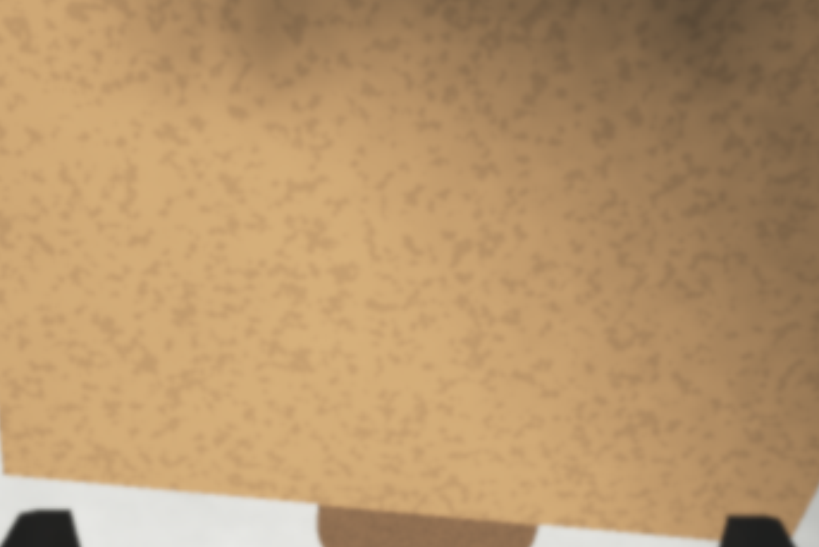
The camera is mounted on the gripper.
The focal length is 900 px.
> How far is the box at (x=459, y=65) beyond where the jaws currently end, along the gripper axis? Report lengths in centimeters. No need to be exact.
roughly 11 cm
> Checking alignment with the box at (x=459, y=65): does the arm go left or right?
right
